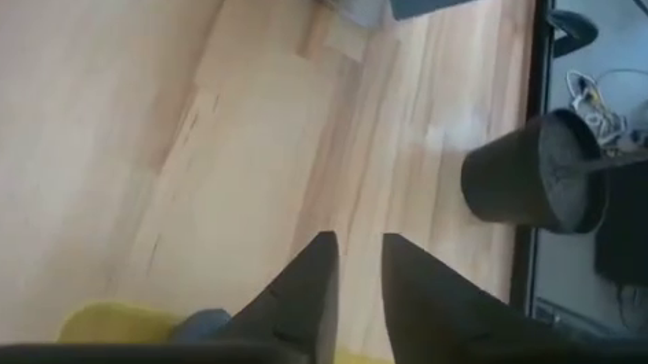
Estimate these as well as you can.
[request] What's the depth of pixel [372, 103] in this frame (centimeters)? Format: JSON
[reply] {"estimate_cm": 41.8}
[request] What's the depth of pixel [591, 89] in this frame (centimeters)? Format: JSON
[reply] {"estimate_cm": 236.6}
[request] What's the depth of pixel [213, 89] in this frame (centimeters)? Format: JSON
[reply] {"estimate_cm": 33.2}
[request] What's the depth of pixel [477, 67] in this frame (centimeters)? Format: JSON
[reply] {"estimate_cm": 51.5}
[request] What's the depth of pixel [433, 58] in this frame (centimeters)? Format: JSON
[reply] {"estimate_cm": 47.5}
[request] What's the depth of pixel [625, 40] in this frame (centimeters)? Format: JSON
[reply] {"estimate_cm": 273.1}
